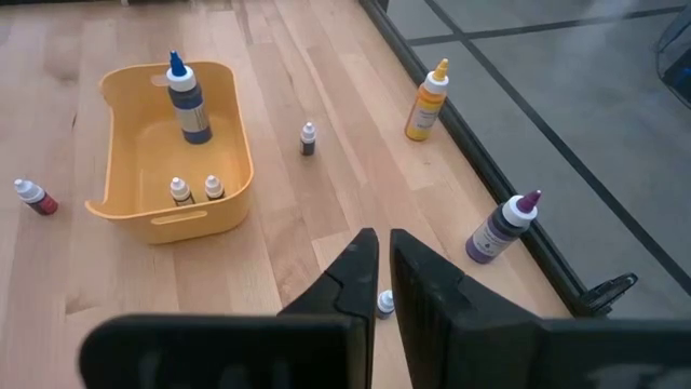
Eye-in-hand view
Q: What's the z-distance of the surface at (669,85) from the camera?
A: about 210.5 cm
Q: Please report the distance between the lens and the surface at (468,189).
A: about 45.3 cm
Q: How far back from the lens is the surface at (577,57)?
A: about 223.1 cm
Q: What's the camera's distance to the surface at (675,136)?
A: about 187.0 cm
Q: depth of the surface at (365,123)
A: about 50.1 cm
Q: What's the camera's distance to the surface at (37,321)?
A: about 30.8 cm
Q: Guess how far the surface at (130,190) is from the lens.
A: about 37.2 cm
Q: Determine the distance from the surface at (669,85) to the surface at (675,136).
A: about 45.9 cm
